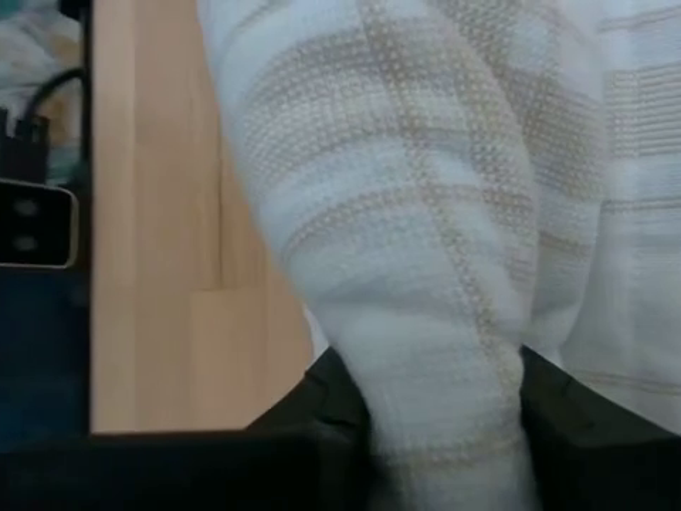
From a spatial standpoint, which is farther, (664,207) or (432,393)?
(664,207)

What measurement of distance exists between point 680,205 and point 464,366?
2.55 inches

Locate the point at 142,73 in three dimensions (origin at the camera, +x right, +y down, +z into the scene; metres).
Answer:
(-0.100, -0.093, 0.245)

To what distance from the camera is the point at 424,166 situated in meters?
0.08

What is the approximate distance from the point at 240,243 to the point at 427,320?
0.418 ft

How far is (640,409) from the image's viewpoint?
94 millimetres

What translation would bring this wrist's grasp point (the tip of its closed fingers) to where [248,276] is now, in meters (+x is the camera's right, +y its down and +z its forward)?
(-0.056, -0.011, 0.077)

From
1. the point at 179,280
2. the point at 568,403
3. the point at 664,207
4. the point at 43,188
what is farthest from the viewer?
the point at 43,188

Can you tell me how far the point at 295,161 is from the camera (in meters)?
0.08

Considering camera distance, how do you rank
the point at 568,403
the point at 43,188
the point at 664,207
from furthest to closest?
1. the point at 43,188
2. the point at 664,207
3. the point at 568,403

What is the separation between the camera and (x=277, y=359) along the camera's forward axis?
17.2 centimetres

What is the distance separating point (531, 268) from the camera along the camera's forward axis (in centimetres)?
8.3

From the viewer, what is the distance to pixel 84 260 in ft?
0.87

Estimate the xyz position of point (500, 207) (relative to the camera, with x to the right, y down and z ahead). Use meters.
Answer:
(0.028, -0.008, 0.080)

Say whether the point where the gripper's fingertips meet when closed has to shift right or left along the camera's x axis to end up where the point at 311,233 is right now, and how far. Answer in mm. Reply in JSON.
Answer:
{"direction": "left", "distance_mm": 26}

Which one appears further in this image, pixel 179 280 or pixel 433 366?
pixel 179 280

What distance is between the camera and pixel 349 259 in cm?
7.7

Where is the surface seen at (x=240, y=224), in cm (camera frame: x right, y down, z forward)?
(-3.9, -1.2, 18.9)

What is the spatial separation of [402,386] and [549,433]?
2.3 centimetres

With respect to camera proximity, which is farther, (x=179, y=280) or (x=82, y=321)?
(x=82, y=321)

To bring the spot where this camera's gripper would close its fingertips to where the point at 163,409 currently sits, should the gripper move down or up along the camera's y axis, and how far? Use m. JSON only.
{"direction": "down", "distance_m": 0.051}

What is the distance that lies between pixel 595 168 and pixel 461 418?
0.221ft

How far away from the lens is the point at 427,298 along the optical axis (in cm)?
7.4

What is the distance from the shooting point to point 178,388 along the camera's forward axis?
0.21 m

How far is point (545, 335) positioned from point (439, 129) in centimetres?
5.8

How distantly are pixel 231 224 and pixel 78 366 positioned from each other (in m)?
0.15

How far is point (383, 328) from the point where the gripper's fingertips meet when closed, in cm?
3.6
